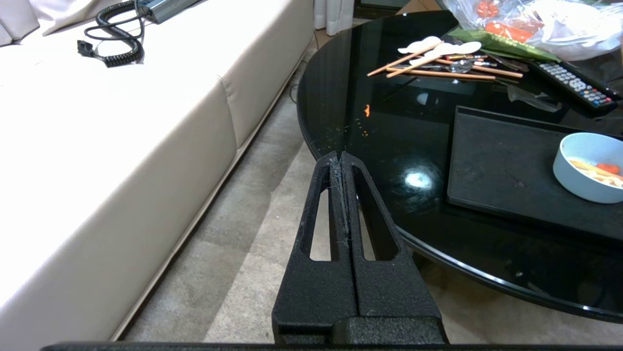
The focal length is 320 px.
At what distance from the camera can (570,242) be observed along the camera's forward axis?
0.429 metres

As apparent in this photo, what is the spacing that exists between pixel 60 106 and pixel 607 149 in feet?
3.560

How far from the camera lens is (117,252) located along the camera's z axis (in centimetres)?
60.0

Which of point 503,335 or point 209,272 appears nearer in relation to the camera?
point 503,335

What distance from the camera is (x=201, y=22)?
1043 mm

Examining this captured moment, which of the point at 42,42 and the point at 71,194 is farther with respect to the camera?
the point at 42,42

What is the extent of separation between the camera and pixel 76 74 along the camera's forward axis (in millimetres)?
836

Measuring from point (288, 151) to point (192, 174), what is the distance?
0.514 meters

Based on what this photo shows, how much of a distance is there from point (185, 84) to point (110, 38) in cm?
38.4

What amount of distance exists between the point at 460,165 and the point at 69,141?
2.473ft

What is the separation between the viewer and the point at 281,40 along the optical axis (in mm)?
1195

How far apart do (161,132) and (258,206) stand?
0.464 meters

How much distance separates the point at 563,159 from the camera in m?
0.470

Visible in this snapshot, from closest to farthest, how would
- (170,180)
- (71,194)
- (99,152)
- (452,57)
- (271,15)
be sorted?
1. (71,194)
2. (99,152)
3. (170,180)
4. (452,57)
5. (271,15)

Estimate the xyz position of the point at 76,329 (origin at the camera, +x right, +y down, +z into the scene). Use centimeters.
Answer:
(-40.1, 24.8, 54.9)

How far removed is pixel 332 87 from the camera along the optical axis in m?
0.718

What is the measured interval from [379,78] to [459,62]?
0.688 ft

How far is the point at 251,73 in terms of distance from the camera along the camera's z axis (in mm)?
1006

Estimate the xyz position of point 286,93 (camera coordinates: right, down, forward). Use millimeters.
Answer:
(-112, -435, 1521)

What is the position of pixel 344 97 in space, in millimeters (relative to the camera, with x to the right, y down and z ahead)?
(76, -189, 691)

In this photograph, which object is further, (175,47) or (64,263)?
(175,47)

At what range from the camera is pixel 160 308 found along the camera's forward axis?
0.839m

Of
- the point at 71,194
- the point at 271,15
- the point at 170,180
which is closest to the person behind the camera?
the point at 71,194
